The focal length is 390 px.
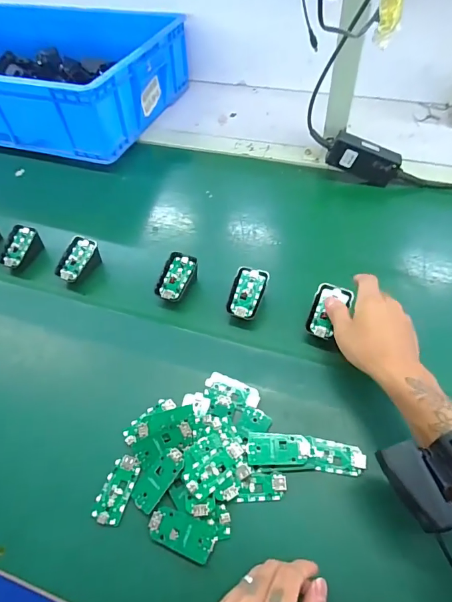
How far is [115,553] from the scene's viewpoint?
1.210 feet

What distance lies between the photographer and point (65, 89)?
2.129 feet

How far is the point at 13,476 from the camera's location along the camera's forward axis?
420 millimetres

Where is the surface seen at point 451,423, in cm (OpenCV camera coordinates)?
(19.0, 10.3, 32.6)

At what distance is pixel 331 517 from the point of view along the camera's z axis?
379mm

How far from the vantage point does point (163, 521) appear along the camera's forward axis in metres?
0.375

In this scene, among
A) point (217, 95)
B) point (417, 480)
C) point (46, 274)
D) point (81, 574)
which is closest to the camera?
point (417, 480)

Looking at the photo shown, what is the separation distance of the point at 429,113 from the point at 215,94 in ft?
1.536

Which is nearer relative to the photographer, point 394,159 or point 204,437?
point 204,437

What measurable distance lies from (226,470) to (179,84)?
0.859 m

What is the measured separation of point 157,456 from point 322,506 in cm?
17.4

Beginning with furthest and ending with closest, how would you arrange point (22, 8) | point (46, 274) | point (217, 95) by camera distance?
point (22, 8), point (217, 95), point (46, 274)

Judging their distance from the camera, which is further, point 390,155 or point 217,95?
point 217,95

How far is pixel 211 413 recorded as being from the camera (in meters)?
0.432

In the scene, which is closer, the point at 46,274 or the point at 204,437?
the point at 204,437

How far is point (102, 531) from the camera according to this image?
37.9cm

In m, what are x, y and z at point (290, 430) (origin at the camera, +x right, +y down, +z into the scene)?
(0.070, 0.142, 0.423)

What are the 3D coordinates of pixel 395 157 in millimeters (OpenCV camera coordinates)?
(277, -236, 635)

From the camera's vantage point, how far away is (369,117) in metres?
0.803

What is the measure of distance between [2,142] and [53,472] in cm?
67.7

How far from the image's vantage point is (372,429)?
40.9cm

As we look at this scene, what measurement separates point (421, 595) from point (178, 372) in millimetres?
339

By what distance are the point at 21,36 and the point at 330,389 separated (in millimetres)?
1264
